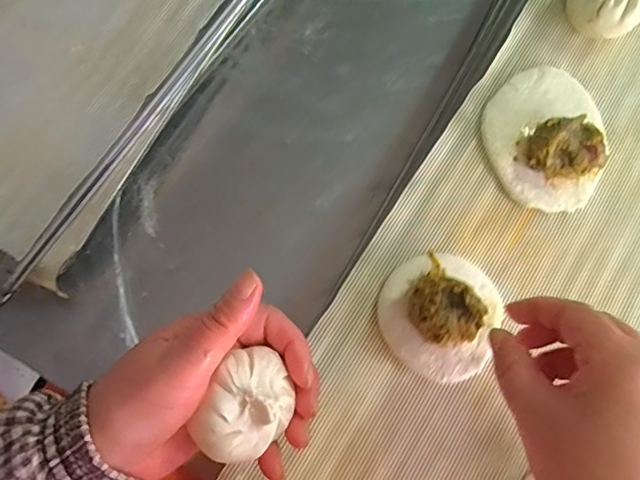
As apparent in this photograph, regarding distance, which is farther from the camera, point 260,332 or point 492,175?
point 492,175

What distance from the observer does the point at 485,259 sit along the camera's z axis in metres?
0.336

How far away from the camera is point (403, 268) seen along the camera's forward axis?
32.2 cm

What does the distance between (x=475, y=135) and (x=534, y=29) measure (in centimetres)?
11.1

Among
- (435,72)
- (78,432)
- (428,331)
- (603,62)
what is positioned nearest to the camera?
(78,432)

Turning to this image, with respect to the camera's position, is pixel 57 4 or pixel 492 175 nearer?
pixel 492 175

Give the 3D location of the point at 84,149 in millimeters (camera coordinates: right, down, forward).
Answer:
(-173, -66, 358)

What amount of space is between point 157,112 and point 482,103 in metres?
0.251

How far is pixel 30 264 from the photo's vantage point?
0.343 metres

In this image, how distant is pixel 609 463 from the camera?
0.642 ft

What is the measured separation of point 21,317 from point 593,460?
39.6cm

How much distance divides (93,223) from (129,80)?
11.6cm

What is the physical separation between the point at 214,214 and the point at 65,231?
11.4 centimetres

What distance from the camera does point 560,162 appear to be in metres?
0.335

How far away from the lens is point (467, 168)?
0.352 meters

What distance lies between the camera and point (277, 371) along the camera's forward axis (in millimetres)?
236

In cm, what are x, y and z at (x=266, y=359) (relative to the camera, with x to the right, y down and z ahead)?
(-2.6, 5.8, 23.7)

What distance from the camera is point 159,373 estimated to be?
212mm

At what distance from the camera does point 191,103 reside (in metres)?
0.461

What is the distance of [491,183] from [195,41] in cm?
25.6

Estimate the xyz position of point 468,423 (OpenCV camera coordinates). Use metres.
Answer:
(0.092, 0.114, 0.304)

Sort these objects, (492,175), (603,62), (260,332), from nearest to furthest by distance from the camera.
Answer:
(260,332)
(492,175)
(603,62)

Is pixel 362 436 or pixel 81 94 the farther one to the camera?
pixel 81 94
